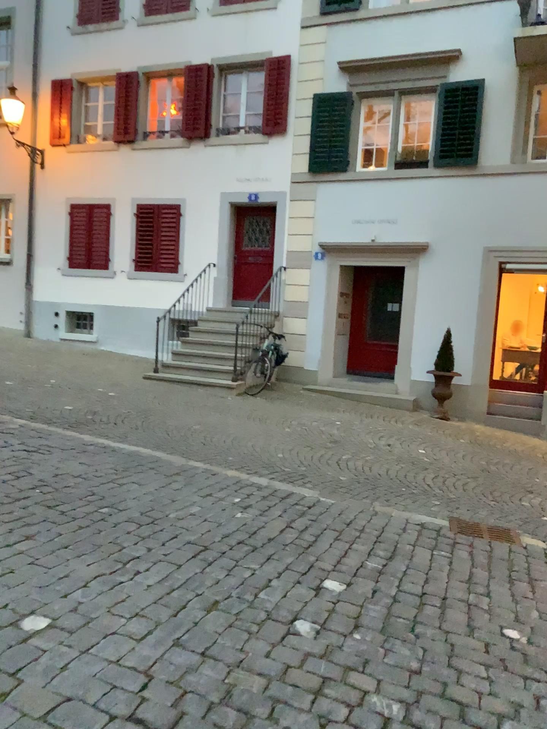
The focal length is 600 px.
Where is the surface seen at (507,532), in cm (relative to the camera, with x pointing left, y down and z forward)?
(-185, 139, 476)

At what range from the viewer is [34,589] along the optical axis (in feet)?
9.16

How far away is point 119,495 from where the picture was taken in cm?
439

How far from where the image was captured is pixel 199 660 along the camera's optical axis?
2.39 meters

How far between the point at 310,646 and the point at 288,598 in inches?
18.9

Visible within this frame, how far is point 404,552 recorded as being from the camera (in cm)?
409

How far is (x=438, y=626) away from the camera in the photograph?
3.01 metres

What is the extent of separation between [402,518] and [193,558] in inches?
82.1

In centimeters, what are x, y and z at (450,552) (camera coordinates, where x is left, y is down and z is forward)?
(-124, 137, 422)

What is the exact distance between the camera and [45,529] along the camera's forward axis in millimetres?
3533

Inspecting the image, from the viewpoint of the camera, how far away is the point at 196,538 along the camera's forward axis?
3793 mm

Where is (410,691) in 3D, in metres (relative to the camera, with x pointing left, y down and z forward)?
(-0.55, 1.34, 2.40)

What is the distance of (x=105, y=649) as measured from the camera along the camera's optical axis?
2.38 meters

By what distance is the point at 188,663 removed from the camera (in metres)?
2.36
